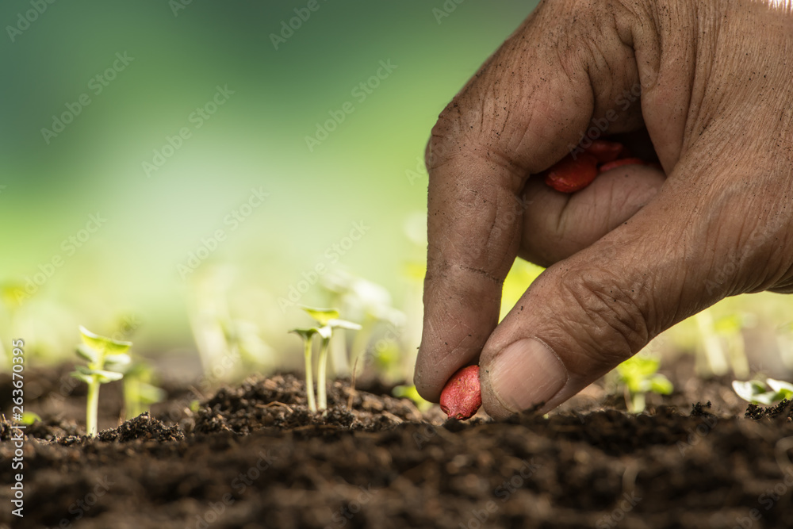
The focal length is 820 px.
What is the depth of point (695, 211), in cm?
17.7
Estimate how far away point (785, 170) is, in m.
0.172
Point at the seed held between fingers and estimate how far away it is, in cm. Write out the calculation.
Pixel: (462, 394)
Edge pixels: (454, 418), (472, 366)
Size in pixels = √((472 - 454)² + (418 - 366)²) = 55 px
Actual size ≈ 1.4 cm
Distance = focal length · actual size / size in pixels = 820 · 1.4 / 55 = 20.9 cm
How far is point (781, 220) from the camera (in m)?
0.172
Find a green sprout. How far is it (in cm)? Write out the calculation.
Pixel: (99, 369)
Edge pixels: (88, 434), (104, 336)
Size in pixels = √((104 - 88)² + (434 - 336)²) = 99 px
Actual size ≈ 2.5 cm
Distance = focal length · actual size / size in pixels = 820 · 2.5 / 99 = 20.7 cm
